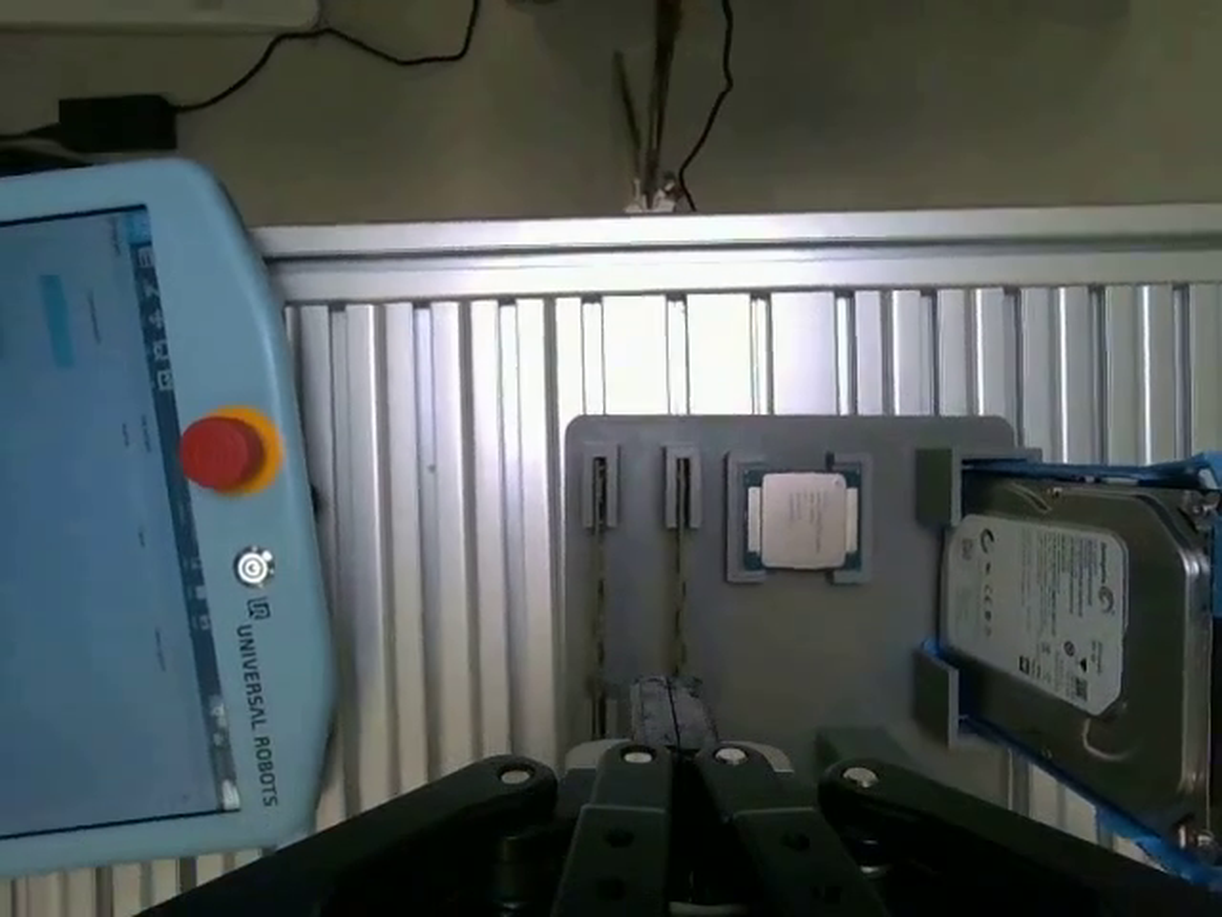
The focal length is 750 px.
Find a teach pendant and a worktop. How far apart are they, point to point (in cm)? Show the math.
Teach pendant: at (134, 518), depth: about 32.0 cm
Worktop: at (442, 480), depth: about 35.6 cm
Difference in the image plane: about 12.6 cm
Depth difference = 35.6 - 32.0 = 3.6 cm
Straight-line distance = sqrt(difference in the image plane^2 + depth difference^2) = sqrt(12.6^2 + 3.6^2) = 13.1 cm
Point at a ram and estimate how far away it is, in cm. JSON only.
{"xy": [678, 612], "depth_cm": 34.3}
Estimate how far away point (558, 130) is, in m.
1.211
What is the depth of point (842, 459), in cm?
33.7
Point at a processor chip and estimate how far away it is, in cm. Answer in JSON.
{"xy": [800, 522], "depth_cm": 33.3}
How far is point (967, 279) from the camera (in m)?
0.353
